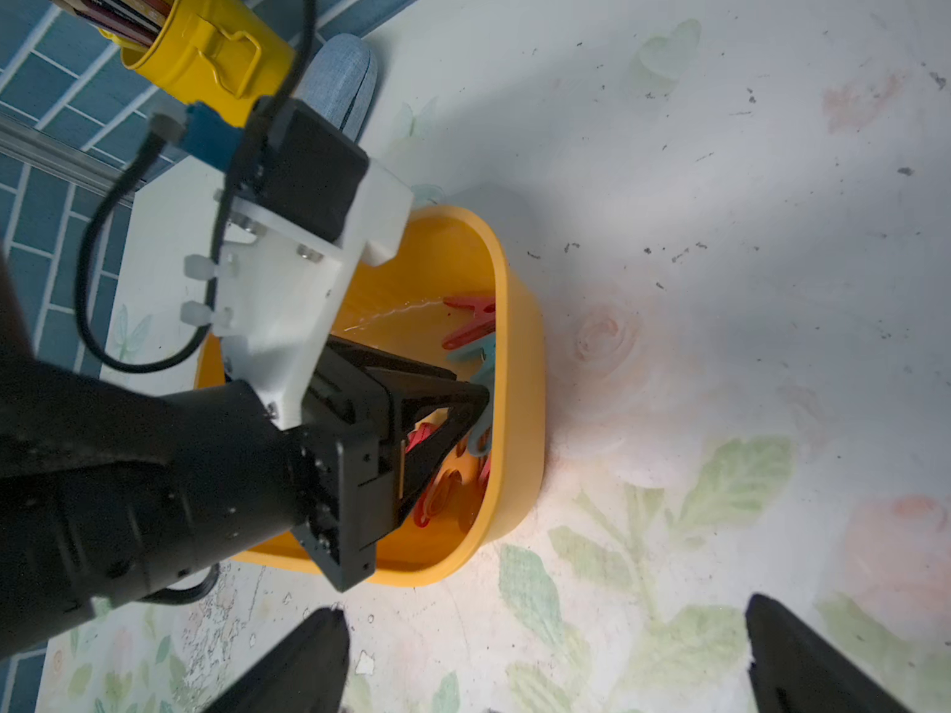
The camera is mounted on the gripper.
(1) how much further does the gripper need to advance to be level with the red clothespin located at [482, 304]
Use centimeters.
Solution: Roughly 18.9 centimeters
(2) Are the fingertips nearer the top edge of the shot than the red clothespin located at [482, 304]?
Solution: No
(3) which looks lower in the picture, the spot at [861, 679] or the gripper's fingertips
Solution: The spot at [861, 679]
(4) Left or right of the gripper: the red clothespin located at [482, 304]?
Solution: Left
